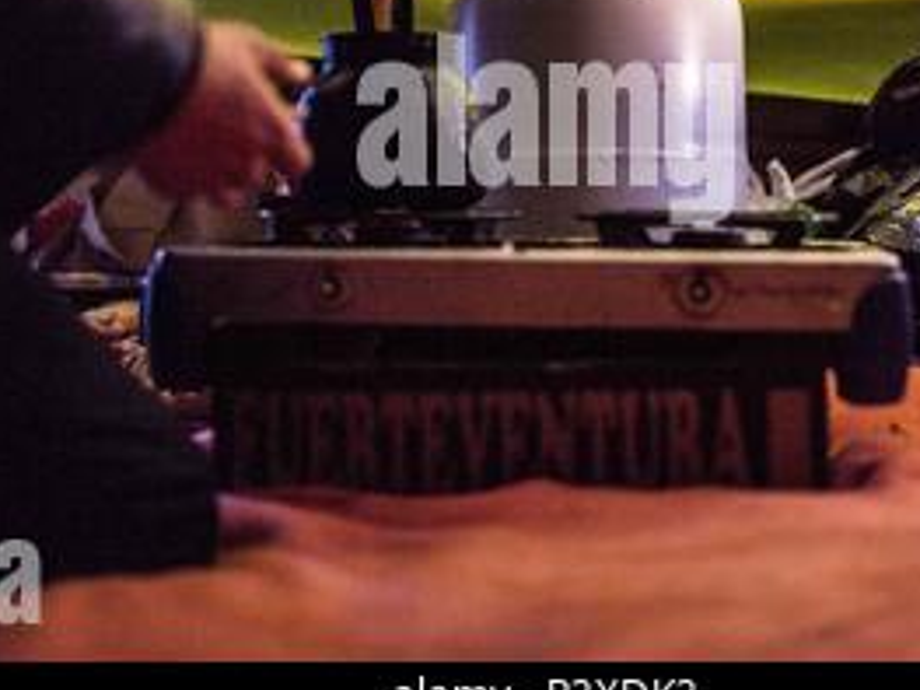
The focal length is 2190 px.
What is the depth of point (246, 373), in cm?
172.4
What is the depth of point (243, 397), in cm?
173.1
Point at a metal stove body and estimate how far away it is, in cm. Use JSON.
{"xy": [529, 359], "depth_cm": 171.0}
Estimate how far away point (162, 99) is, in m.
1.48
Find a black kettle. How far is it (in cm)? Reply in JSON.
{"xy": [411, 75], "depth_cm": 187.4}
